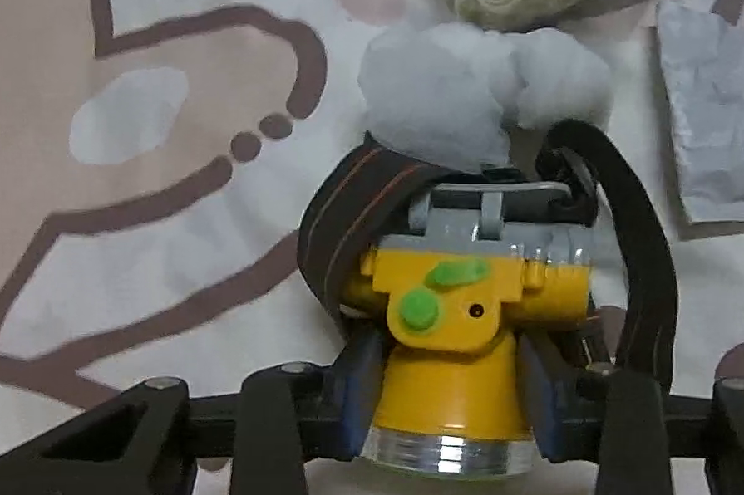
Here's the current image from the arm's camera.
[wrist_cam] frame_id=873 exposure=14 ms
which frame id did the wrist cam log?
The wrist cam logged frame id 873.

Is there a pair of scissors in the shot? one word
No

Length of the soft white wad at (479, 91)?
A ruler laid along the soft white wad at (479, 91) would read about 7.8 cm.

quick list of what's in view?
A headlamp with a dark strap, some white fluffy wads, a pale crumpled packet or paper, part of a pale round item, and black gripper jaws, all over a patterned cloth.

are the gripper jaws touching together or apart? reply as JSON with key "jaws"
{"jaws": "apart"}

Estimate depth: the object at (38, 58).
Looking through the camera, the object at (38, 58) is about 25.3 cm away.

